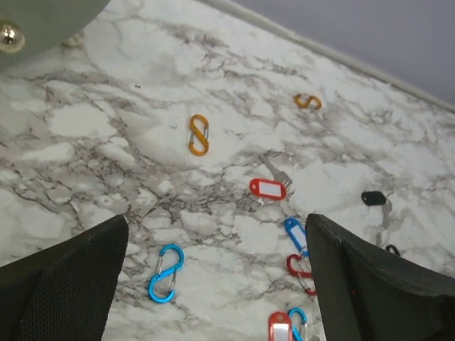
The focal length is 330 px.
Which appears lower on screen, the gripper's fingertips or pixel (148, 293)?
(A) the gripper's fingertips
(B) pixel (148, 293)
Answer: B
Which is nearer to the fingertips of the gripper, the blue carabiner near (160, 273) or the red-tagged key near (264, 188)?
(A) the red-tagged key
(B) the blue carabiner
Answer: B
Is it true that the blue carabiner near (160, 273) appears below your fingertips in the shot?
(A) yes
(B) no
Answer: A
